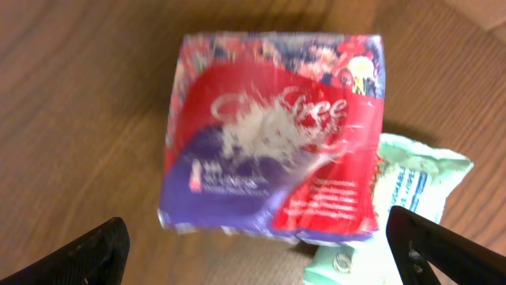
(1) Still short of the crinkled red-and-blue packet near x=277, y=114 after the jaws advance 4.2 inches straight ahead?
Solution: nope
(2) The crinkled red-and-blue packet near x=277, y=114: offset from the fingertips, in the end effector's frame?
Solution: right by 0.6 inches, up by 1.0 inches and forward by 2.7 inches
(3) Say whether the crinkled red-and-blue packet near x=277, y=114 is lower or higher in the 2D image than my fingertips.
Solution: higher
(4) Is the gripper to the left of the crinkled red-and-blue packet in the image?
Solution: yep
